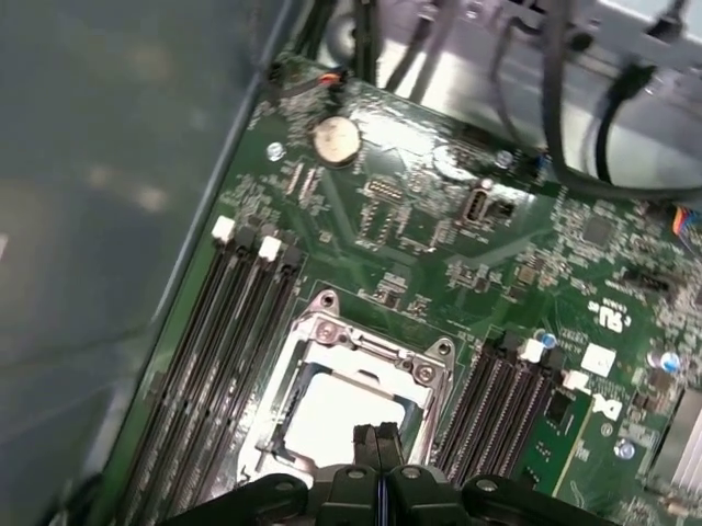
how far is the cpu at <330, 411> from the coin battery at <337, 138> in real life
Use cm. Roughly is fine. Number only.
12
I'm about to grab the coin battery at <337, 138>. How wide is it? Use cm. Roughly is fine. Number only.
2
